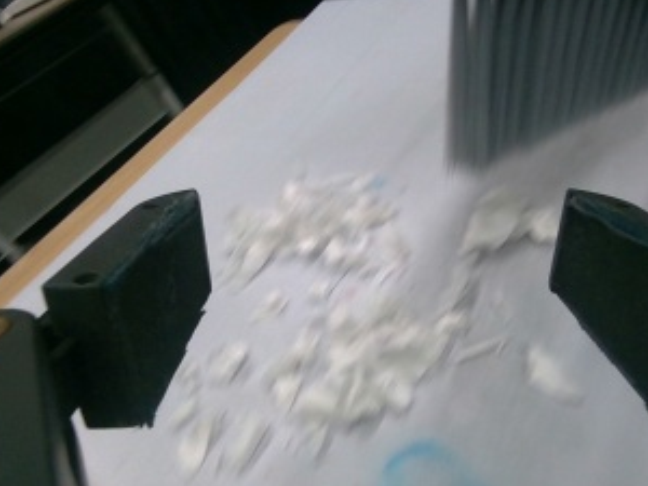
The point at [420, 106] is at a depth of 37.9 cm.
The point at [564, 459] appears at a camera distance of 17.3 cm.
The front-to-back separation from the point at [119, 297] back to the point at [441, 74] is 32.8 cm.
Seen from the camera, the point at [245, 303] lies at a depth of 30.1 cm.
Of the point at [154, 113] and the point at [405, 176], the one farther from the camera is the point at [154, 113].
